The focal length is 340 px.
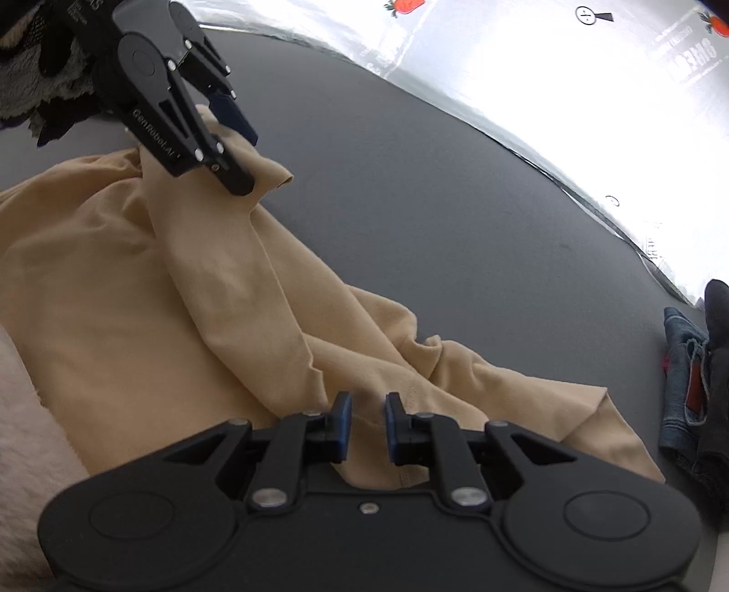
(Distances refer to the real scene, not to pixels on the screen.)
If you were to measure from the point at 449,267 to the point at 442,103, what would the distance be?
1.220 ft

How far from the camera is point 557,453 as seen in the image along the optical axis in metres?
0.071

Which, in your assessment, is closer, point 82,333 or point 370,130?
point 82,333

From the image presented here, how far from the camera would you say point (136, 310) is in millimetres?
167

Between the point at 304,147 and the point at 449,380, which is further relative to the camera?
the point at 304,147

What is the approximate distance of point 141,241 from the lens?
0.598ft

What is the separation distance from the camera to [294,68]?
1.462 feet

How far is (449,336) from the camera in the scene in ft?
0.864

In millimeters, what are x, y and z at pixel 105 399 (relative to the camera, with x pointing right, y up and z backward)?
(-146, -45, -139)

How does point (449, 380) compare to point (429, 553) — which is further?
point (449, 380)

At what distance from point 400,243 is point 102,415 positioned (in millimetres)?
264

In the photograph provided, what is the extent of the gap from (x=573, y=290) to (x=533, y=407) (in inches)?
9.60

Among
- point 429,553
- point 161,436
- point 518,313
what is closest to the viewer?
point 429,553

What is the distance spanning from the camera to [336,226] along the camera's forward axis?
0.284 m

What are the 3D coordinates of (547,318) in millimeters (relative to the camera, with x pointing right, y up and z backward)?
(180, 0, -316)

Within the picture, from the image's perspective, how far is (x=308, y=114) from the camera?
37.3 centimetres

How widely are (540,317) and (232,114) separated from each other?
322 mm

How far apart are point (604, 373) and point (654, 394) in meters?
0.127

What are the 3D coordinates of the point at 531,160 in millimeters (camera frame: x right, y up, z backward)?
(275, 273, -496)

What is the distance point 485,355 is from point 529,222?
0.234 metres

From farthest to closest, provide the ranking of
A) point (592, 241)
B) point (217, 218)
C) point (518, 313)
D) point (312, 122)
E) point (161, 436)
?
1. point (592, 241)
2. point (312, 122)
3. point (518, 313)
4. point (217, 218)
5. point (161, 436)

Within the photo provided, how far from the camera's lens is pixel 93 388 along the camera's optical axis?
0.139 metres

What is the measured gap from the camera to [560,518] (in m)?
0.045
